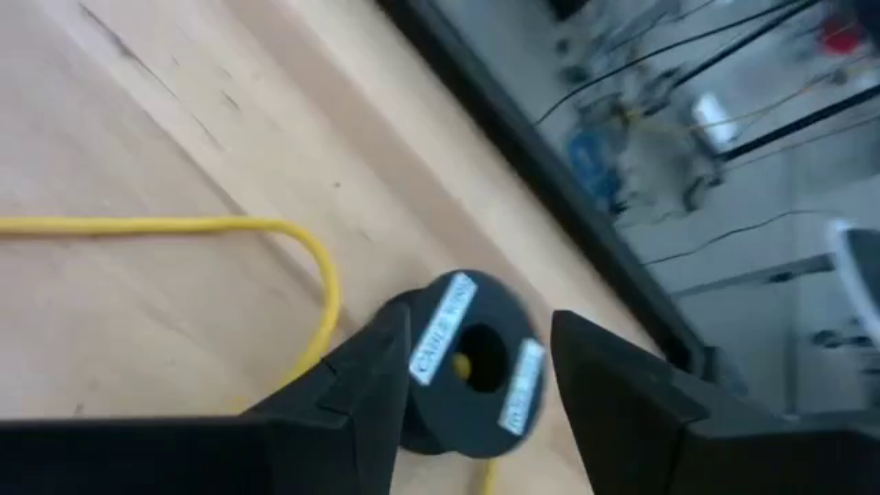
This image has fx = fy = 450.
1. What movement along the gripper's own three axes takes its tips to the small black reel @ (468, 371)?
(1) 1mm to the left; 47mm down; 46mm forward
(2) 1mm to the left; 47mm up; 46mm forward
(1)
